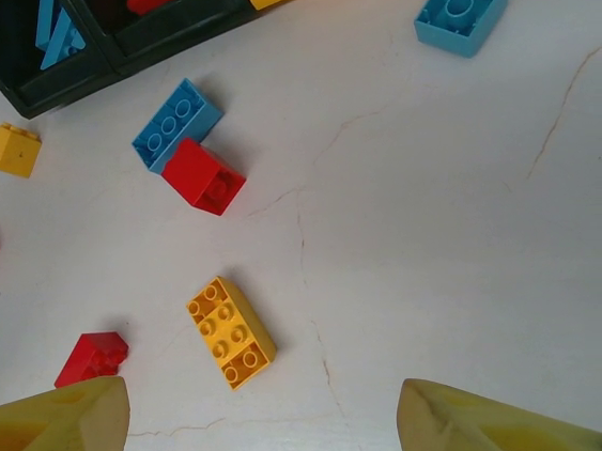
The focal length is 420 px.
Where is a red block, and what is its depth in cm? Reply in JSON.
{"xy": [194, 173], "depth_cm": 26.8}
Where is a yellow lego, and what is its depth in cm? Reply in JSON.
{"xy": [236, 339], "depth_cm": 25.0}
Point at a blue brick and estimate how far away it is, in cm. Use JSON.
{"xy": [456, 21], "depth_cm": 20.9}
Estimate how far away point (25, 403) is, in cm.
7.7
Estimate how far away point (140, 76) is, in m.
0.351
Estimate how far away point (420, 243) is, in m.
0.224
